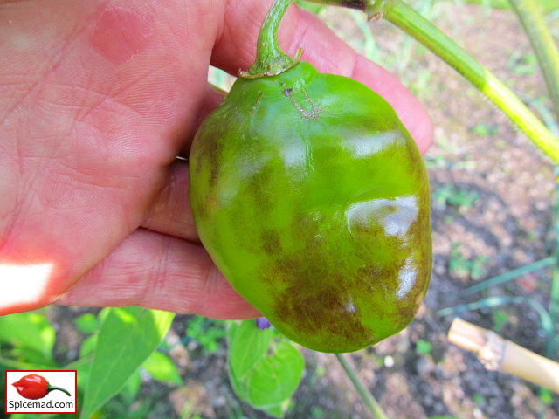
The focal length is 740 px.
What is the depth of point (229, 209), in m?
0.236
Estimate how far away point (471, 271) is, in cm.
44.5
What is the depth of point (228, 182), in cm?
23.5
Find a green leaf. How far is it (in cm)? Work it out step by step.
Pixel: (263, 367)
Edge pixels: (241, 322), (282, 415)
Size in pixels = √((282 - 241)² + (415 - 322)²) = 102 px
Actual size ≈ 4.0 cm
Depth = focal length · actual size / size in pixels = 740 · 4.0 / 102 = 29.0 cm
